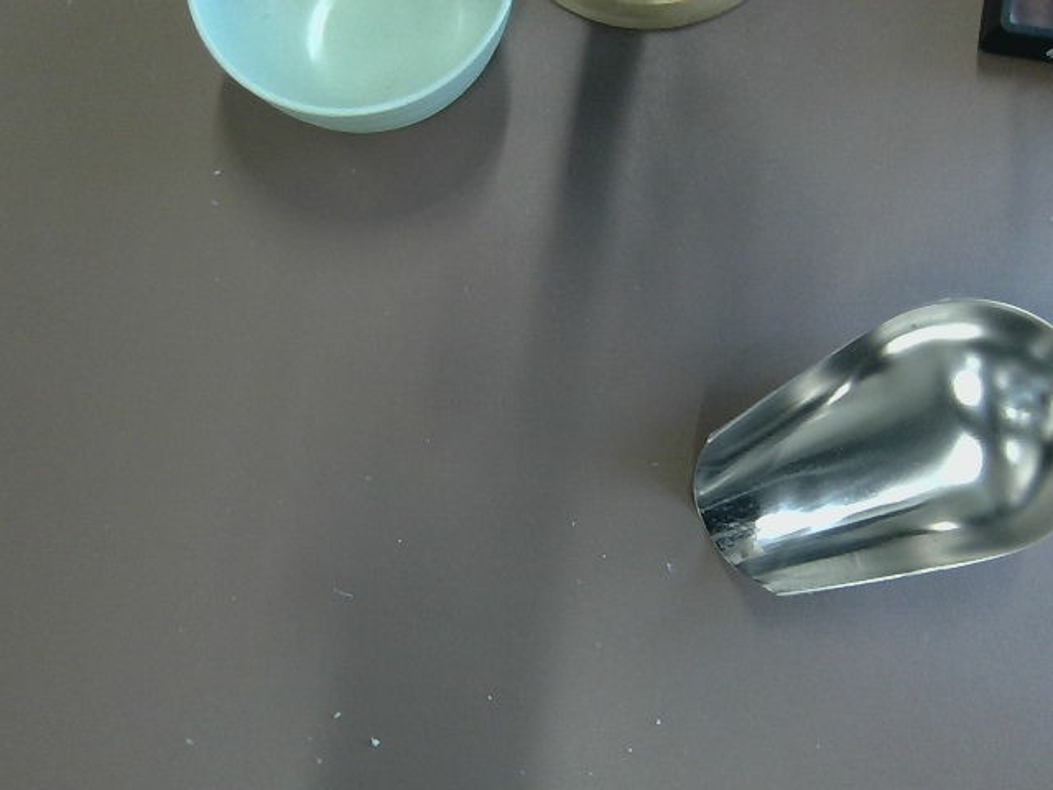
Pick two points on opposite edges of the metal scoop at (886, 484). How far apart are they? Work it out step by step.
True size ≈ 9.3 cm
Edge pixels: (859, 338), (903, 576)
Size in the image = √((903 − 859)² + (576 − 338)²) = 242 px
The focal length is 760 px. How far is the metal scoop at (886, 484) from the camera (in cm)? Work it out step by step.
Depth = focal length × true size / size in the image = 760 × 9.3 / 242 = 29.2 cm
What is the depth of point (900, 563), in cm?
29.1
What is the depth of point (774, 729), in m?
0.31
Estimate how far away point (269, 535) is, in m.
0.33
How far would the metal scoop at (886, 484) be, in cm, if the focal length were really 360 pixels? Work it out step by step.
Depth = focal length × true size / size in the image = 360 × 9.3 / 242 = 13.8 cm
